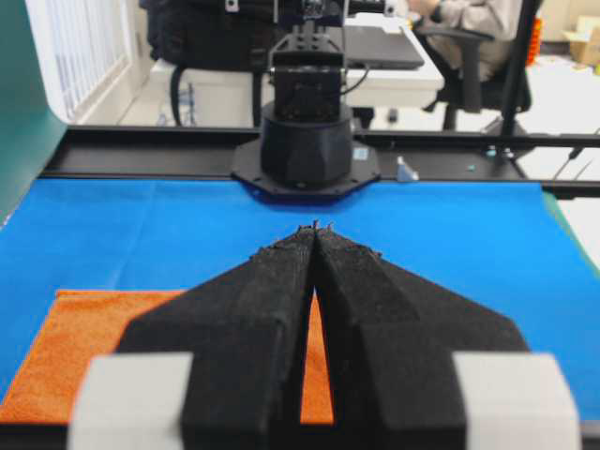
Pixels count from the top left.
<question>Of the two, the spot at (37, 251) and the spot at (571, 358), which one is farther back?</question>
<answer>The spot at (37, 251), I'd say.</answer>
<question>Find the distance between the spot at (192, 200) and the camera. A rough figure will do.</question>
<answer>818mm or so.</answer>
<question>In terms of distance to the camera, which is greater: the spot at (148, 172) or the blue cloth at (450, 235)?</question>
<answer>The spot at (148, 172) is the farther one.</answer>
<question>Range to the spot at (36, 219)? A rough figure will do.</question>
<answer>The camera is 768mm from the spot at (36, 219).</answer>
